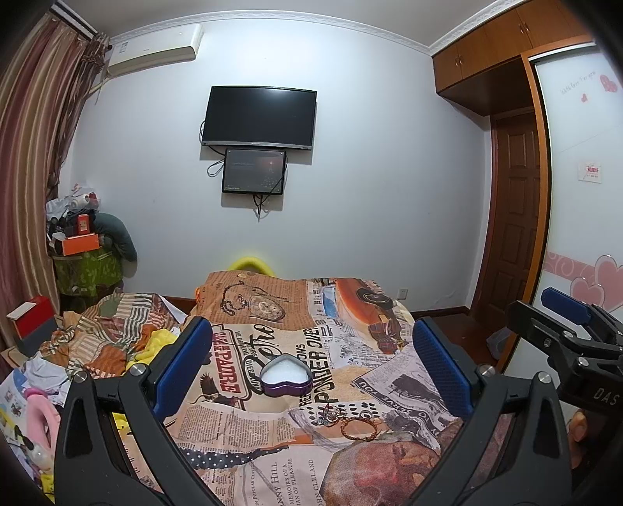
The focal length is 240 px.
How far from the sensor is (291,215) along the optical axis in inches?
62.99

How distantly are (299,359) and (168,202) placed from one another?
145.4 centimetres

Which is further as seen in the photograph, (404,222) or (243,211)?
(404,222)

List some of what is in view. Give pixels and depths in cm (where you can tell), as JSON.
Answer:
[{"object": "red box", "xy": [33, 319]}, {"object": "brown beaded bracelet", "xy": [359, 426]}, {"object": "purple heart-shaped box", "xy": [286, 376], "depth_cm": 42.0}, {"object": "wardrobe door", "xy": [584, 218]}, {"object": "cluttered stand", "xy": [86, 261]}, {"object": "TV", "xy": [259, 117], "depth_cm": 135.4}]

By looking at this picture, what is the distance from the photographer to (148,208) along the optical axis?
4.586 ft

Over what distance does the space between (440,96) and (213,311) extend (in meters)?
2.329

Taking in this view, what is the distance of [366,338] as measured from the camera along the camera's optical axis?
653 millimetres

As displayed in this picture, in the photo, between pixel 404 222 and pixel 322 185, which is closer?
pixel 322 185

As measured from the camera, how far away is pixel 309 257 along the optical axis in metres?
1.685

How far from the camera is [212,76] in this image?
1281 mm

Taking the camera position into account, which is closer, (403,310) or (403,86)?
(403,310)

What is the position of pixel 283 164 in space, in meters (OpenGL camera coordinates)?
(-0.183, 0.552, -1.448)

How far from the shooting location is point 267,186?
4.789ft

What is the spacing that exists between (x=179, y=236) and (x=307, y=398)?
1485 mm

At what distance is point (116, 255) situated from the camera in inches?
51.44

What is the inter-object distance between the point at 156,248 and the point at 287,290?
115.4 cm

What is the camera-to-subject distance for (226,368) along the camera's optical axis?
430 mm

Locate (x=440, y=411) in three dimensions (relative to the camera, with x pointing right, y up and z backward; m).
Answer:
(0.242, -0.303, -0.329)
